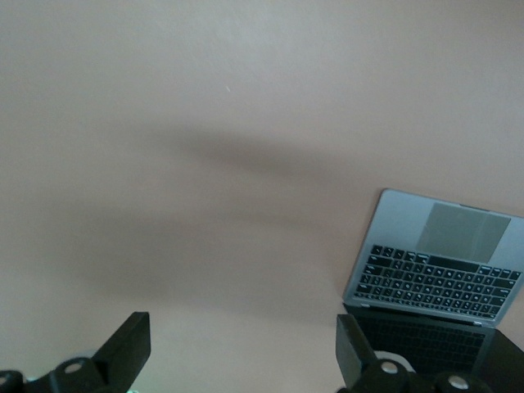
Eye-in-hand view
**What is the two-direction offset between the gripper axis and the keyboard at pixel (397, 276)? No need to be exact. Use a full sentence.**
The sideways and vertical offset from the gripper's axis to the keyboard at pixel (397, 276) is 23 cm to the right and 10 cm down.

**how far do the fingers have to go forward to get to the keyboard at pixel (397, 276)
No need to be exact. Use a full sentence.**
Counting only the direction the gripper points, the keyboard at pixel (397, 276) is ahead of the jaw tips by 35 cm.

